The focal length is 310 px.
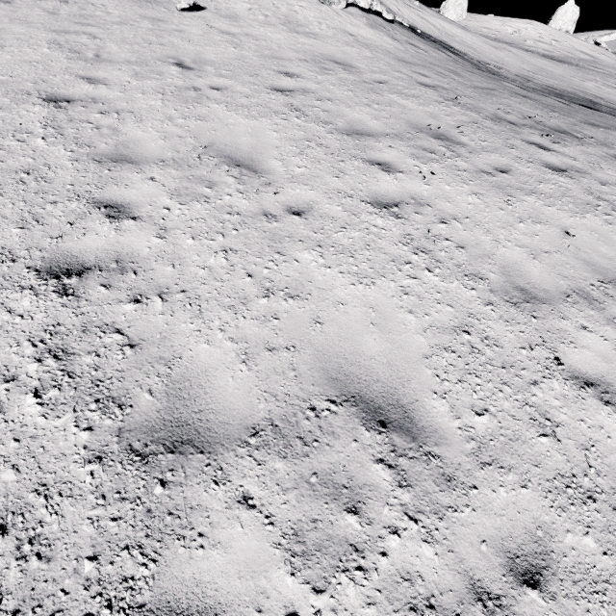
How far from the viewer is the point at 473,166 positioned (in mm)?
5586

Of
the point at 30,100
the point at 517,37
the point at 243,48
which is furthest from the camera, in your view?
the point at 517,37

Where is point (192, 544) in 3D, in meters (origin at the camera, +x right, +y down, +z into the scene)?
(-0.77, 1.58, 2.05)

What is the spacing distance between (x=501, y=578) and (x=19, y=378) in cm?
397

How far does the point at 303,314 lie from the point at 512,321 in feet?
7.91

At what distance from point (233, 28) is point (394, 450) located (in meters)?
12.1

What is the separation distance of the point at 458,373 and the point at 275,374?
5.97 ft

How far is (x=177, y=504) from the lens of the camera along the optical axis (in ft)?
7.12

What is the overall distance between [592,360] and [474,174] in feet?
11.7

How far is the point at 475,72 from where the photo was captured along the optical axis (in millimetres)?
10945

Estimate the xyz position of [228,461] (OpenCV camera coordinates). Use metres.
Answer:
(-0.61, 1.18, 2.37)

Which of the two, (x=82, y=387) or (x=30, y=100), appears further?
(x=30, y=100)

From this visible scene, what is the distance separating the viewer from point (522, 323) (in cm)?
354

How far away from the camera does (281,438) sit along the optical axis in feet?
8.25

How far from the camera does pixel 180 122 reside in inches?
209

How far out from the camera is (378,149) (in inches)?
219

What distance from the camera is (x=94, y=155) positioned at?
14.7 ft

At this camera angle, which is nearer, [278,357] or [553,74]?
[278,357]

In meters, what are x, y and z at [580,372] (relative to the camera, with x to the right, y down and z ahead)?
(2.90, 0.69, 3.27)

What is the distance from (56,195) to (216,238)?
2.12 metres

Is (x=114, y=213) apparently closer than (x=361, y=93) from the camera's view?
Yes

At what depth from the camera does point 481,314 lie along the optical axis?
11.6ft

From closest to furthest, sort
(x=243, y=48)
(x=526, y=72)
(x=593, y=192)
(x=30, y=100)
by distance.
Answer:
(x=30, y=100)
(x=593, y=192)
(x=243, y=48)
(x=526, y=72)
